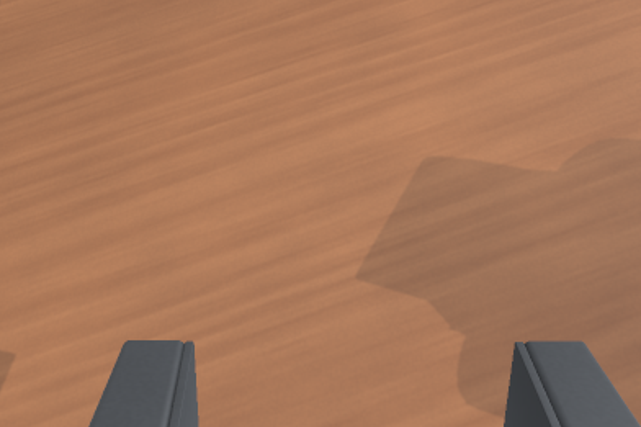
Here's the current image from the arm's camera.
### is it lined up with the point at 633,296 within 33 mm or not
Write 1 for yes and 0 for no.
0

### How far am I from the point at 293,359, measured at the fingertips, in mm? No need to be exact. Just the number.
48

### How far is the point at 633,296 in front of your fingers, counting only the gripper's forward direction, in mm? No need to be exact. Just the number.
45

